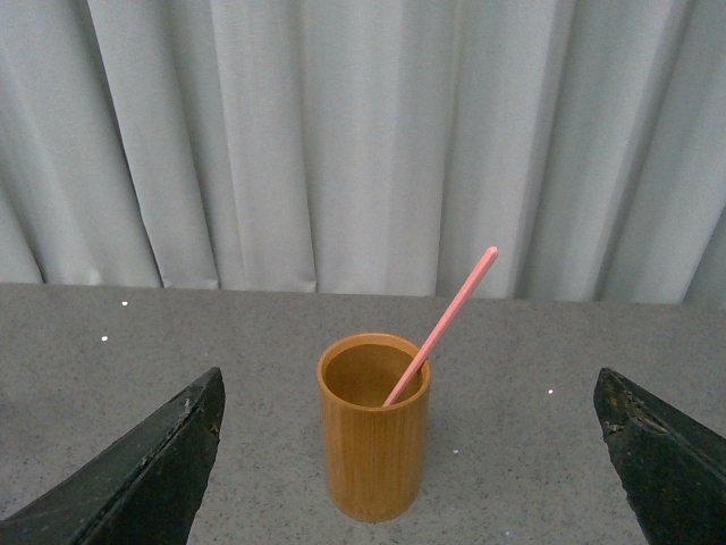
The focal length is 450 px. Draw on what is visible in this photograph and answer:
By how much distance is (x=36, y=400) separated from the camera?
46.9cm

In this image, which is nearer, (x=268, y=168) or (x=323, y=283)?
(x=268, y=168)

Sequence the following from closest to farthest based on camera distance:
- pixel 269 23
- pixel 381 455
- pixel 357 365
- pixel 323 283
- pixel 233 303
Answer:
pixel 381 455
pixel 357 365
pixel 269 23
pixel 233 303
pixel 323 283

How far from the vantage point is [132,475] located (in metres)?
0.067

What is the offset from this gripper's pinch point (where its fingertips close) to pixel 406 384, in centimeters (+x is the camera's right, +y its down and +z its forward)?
(2.3, 5.4, 22.6)

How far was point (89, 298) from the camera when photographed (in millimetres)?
626

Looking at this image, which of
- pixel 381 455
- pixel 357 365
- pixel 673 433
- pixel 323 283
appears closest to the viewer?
pixel 673 433

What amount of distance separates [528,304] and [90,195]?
23.60 inches

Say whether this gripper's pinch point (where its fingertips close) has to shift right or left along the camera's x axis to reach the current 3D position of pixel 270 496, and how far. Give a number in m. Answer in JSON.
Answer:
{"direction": "left", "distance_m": 0.086}

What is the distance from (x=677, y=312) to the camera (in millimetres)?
607

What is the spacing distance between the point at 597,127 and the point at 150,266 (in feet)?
2.025

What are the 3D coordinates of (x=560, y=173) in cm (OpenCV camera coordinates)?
(25.9, -13.8, 59.0)

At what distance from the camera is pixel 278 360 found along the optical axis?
0.523 m

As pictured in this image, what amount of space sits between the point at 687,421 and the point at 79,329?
645 mm

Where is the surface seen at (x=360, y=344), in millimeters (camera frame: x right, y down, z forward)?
(-3, 52, 356)

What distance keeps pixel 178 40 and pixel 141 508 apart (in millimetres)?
562

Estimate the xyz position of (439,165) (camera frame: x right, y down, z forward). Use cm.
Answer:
(9.4, -14.0, 56.0)

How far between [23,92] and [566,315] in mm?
720

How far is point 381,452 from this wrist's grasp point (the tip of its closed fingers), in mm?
237

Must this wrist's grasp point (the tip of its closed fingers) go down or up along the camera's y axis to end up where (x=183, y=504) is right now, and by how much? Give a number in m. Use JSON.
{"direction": "down", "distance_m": 0.019}

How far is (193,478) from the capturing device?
3.35 inches

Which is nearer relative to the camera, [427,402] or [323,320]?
[427,402]

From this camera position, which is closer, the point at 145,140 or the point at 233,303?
the point at 145,140

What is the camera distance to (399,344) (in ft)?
1.164

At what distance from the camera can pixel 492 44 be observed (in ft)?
1.643

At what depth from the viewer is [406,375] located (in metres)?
0.326

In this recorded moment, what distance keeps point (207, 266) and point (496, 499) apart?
468mm
